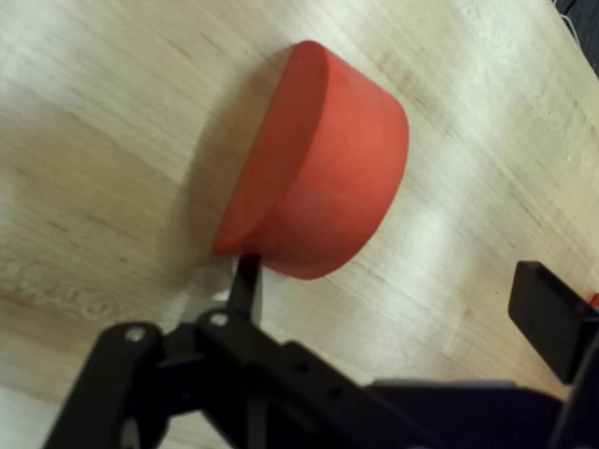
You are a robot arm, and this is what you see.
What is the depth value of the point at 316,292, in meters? approximately 0.19 meters
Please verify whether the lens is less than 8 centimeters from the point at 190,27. no
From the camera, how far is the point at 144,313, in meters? approximately 0.16 meters
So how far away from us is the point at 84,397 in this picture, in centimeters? approximately 9 centimeters
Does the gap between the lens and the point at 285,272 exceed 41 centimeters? no
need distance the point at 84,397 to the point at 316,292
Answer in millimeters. approximately 117 millimeters
